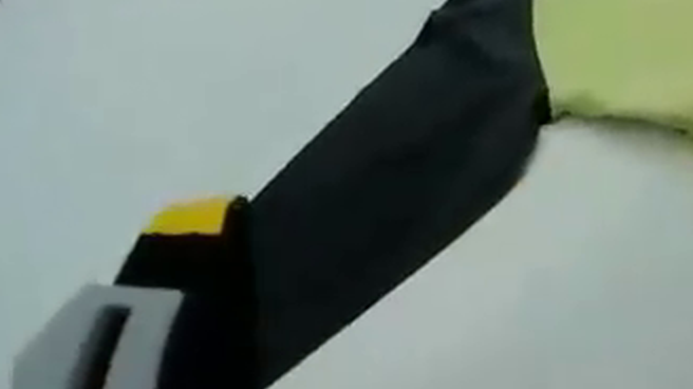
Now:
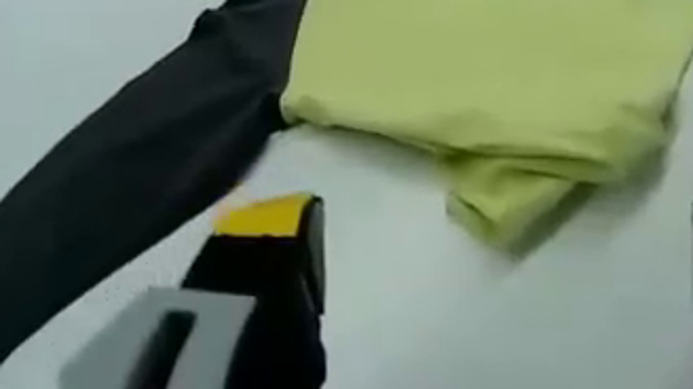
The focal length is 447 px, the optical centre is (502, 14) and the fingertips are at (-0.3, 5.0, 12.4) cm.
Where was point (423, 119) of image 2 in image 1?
[686, 103]
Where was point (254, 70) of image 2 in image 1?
[505, 69]
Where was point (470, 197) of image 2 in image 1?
out of view
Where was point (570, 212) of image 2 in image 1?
out of view
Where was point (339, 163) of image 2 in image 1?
[602, 149]
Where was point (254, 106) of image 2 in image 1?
[524, 103]
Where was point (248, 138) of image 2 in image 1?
[522, 134]
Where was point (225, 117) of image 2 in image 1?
[487, 116]
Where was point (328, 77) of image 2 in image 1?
[582, 70]
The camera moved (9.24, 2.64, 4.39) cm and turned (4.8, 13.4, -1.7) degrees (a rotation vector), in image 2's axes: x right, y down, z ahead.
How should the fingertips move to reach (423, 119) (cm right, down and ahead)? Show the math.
In image 1: (686, 103)
Lens distortion: too large to triangulate
Estimated depth ≈ 22.9 cm
Right of the camera ≈ -4.2 cm
Down from the camera ≈ 5.5 cm
Offset = (right, down, depth) - fingertips = (-4.2, 5.5, 22.9) - (-0.3, 5.0, 12.4) = (-3.9, 0.5, 10.5) cm
If I closed now, would that point be between the fingertips? no
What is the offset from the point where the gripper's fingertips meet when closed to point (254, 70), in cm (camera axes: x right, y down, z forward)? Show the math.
In image 1: (505, 69)
Lens distortion: too large to triangulate
Estimated depth ≈ 26.2 cm
Right of the camera ≈ -16.5 cm
Down from the camera ≈ 3.7 cm
Offset = (right, down, depth) - fingertips = (-16.5, 3.7, 26.2) - (-0.3, 5.0, 12.4) = (-16.2, -1.3, 13.8) cm
If I closed now, would that point be between the fingertips? no
